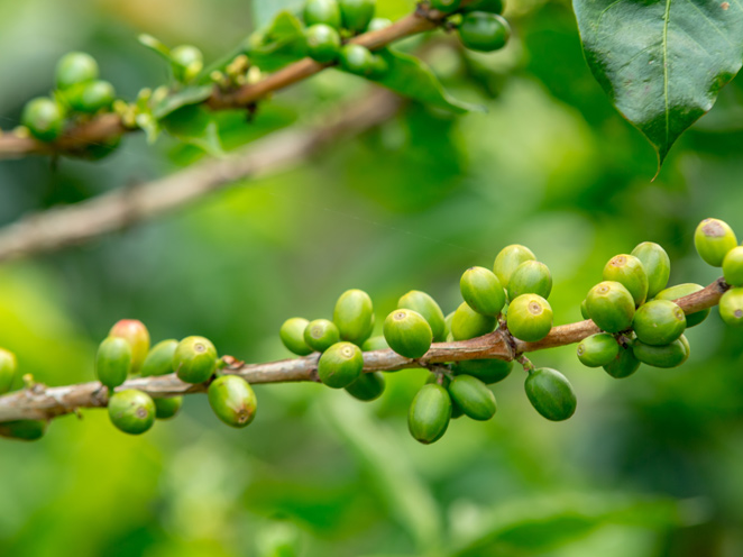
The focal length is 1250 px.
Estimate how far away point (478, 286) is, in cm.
27.2
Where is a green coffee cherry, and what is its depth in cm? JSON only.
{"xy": [430, 413], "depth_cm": 27.3}
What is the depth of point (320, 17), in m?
0.33
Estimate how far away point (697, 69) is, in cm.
27.1
